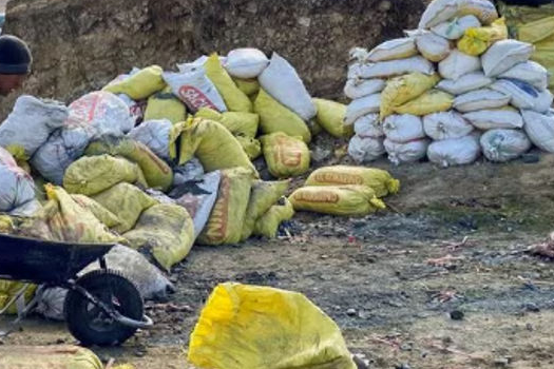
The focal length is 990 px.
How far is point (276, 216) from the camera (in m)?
6.688
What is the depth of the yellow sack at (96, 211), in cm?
587.5
